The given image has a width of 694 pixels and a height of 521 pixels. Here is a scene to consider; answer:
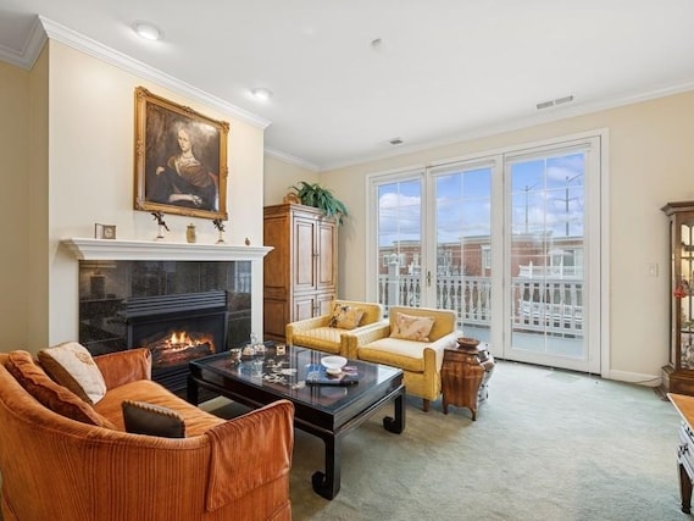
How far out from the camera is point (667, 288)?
3.53 meters

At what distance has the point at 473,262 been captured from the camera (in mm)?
4648

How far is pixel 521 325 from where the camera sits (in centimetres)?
437

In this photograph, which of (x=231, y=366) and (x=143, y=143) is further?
(x=143, y=143)

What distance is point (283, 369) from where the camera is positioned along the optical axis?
8.22 ft

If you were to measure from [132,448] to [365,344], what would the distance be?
256 cm

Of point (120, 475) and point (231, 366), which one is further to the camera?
point (231, 366)

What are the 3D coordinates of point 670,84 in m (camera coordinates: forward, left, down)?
(3.47, -3.11, -1.70)

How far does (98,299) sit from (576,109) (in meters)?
5.11

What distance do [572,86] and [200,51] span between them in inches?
137

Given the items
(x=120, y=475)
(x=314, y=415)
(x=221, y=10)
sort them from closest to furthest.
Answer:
(x=120, y=475)
(x=314, y=415)
(x=221, y=10)

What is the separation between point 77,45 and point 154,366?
2699 millimetres

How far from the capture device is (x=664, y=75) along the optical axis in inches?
130

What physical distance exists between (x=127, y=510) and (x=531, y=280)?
4.41 metres

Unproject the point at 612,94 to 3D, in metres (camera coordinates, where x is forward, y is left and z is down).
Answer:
(3.65, -2.71, -1.70)

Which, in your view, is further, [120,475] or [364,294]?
[364,294]

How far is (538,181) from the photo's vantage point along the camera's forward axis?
427 centimetres

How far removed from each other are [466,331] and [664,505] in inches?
116

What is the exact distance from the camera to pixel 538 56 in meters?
2.94

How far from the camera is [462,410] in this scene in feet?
9.72

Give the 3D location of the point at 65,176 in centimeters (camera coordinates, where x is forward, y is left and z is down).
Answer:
(254, 216, -64)

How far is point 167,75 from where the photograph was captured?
3.11 meters

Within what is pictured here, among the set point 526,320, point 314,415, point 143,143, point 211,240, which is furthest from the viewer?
point 526,320
